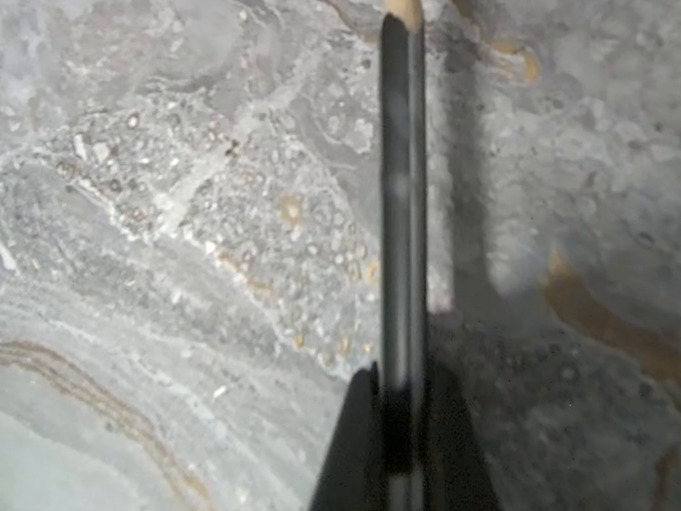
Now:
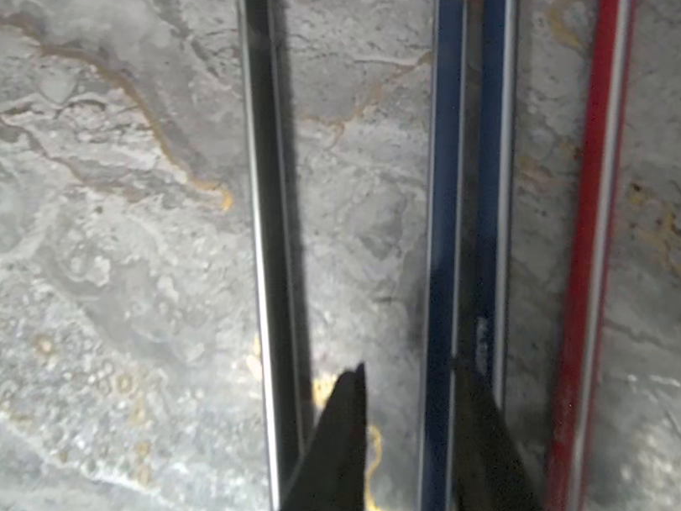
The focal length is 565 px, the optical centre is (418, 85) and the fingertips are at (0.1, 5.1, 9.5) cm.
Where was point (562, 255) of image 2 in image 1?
out of view
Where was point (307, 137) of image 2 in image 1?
out of view
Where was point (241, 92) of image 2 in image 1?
out of view
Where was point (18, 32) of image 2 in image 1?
out of view
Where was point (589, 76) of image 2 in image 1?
out of view
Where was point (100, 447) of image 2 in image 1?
[341, 339]
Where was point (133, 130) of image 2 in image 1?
out of view
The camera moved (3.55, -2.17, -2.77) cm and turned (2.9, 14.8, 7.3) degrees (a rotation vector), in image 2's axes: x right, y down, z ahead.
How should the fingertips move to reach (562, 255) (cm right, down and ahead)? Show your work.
Same point in image 1: out of view, so can't triangulate
Depth ≈ 11.2 cm
Right of the camera ≈ 2.9 cm
Down from the camera ≈ 3.2 cm
Offset = (right, down, depth) - fingertips = (2.9, 3.2, 11.2) - (0.1, 5.1, 9.5) = (2.8, -1.9, 1.7) cm
If I closed now, would that point be between the fingertips? no
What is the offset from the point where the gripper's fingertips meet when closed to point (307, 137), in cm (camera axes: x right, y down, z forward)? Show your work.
Same point in image 1: out of view, so can't triangulate
Depth ≈ 12.1 cm
Right of the camera = (x - centre x) × depth / focal length = (307 - 418) × 12.1 / 565 = -2.4 cm
Down from the camera = (y - centre y) × depth / focal length = (137 - 85) × 12.1 / 565 = 1.1 cm
Offset = (right, down, depth) - fingertips = (-2.4, 1.1, 12.1) - (0.1, 5.1, 9.5) = (-2.5, -4.0, 2.6) cm
If I closed now, would that point be between the fingertips? no
